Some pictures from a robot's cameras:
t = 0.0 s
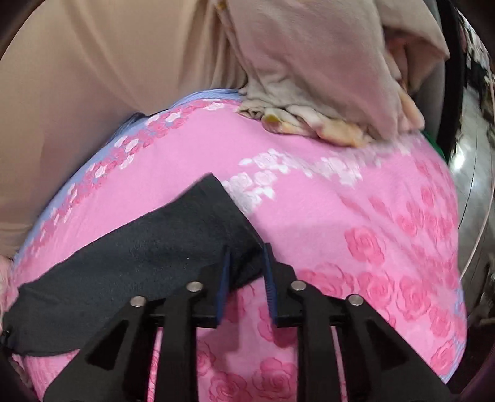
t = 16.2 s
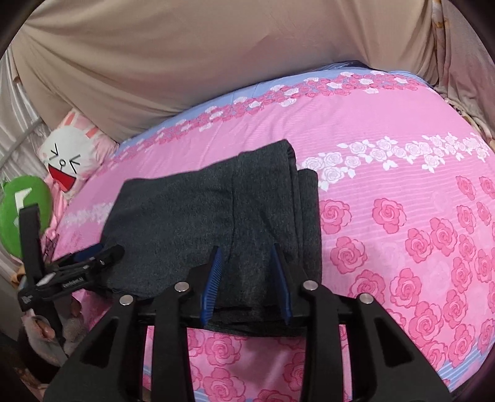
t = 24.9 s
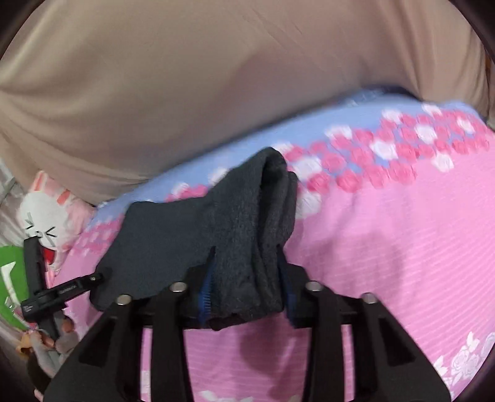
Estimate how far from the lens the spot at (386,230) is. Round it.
~11cm
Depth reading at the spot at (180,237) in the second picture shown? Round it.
~19cm
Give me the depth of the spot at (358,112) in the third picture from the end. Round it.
~20cm
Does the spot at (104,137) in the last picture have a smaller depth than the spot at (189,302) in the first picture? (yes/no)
no
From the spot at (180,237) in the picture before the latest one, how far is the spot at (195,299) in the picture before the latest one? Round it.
~12cm
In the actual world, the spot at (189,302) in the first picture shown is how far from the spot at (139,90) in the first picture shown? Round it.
~40cm
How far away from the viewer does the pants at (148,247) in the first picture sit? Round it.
~13cm
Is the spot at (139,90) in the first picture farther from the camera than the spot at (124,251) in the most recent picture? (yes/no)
yes
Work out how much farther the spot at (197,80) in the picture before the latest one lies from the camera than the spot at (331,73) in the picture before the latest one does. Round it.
~6cm
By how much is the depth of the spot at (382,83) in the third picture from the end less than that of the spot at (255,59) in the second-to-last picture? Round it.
24cm
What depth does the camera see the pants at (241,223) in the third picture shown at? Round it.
~11cm
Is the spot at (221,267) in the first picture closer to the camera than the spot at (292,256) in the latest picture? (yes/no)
yes
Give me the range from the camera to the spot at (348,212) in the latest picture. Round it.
~14cm
